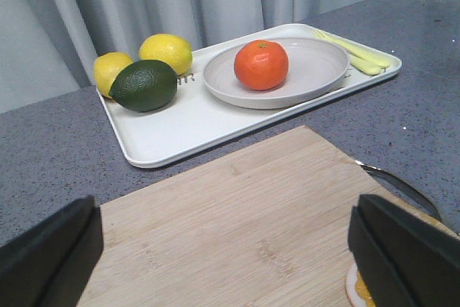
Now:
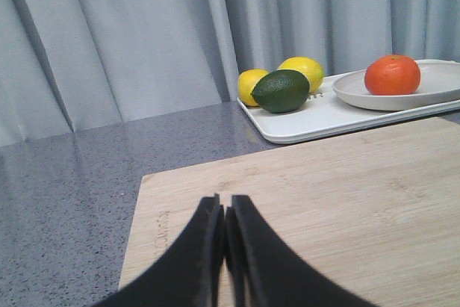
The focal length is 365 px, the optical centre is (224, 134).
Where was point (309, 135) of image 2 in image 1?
[178, 156]
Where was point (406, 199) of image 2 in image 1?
[275, 279]
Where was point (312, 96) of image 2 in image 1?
[183, 80]
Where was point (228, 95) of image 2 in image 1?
[85, 76]
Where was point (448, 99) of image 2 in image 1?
[314, 95]
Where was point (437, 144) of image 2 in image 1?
[304, 174]
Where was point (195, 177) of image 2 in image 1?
hidden
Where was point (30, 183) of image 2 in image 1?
out of view
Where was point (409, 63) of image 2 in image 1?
[277, 51]
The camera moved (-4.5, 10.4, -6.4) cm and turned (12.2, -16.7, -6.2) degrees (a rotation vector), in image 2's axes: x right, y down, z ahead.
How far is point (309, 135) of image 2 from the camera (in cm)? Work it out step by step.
Same point in image 1: (178, 156)
Lens distortion: small
Corrected for the turn = (178, 156) rotated by (-12.2, 16.7, 6.2) degrees = (279, 238)
Disparity in y = 238 - 135 = 103 px
Pixels from centre = 238 - 134 = 104 px
Depth = (focal length × move down - pixels from centre × move ahead) / disparity = (365 × 10.4 - 104 × (-6.4)) / 103 = (3796 - (-665.6)) / 103 = 4461.6 / 103 = 43.3 cm
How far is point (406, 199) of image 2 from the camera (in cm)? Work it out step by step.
Same point in image 1: (275, 279)
Lens distortion: small
Corrected for the turn = (275, 279) rotated by (-12.2, 16.7, 6.2) degrees = (381, 411)
Disparity in y = 411 - 199 = 212 px
Pixels from centre = 411 - 134 = 277 px
Depth = (focal length × move down - pixels from centre × move ahead) / disparity = (365 × 10.4 - 277 × (-6.4)) / 212 = (3796 - (-1772.8)) / 212 = 5568.8 / 212 = 26.3 cm
